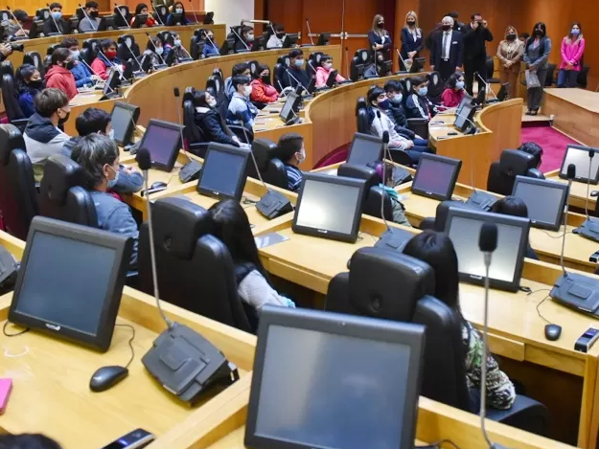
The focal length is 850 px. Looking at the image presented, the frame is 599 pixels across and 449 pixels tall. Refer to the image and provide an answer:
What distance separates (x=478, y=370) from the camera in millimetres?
2863

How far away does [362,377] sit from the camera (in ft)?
6.87

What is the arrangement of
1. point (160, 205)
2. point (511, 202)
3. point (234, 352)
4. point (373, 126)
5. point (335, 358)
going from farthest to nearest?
1. point (373, 126)
2. point (511, 202)
3. point (160, 205)
4. point (234, 352)
5. point (335, 358)

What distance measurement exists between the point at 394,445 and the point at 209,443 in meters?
0.47

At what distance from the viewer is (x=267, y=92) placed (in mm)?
10848

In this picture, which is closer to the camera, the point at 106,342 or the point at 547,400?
the point at 106,342

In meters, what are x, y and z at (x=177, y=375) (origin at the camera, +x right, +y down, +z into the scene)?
(-0.35, 0.43, 2.41)

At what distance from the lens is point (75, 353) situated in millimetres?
2666

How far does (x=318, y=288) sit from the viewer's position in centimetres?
400

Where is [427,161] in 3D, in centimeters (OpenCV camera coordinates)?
(92, -46, 605)

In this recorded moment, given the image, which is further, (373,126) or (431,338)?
(373,126)

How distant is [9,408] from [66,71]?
6663 mm

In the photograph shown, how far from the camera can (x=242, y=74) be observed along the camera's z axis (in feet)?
32.1

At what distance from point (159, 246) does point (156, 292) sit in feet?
2.67

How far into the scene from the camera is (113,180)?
466 cm

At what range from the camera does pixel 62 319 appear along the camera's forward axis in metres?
2.74

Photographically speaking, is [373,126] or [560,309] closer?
[560,309]

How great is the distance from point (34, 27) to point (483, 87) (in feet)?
22.9

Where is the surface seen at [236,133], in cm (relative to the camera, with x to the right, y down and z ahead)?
(-62, -89, 817)

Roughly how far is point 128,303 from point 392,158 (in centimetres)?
614

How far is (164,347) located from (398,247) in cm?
191

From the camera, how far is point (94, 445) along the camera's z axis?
2148mm

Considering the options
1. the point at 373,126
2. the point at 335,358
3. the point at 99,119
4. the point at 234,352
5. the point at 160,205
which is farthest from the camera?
the point at 373,126
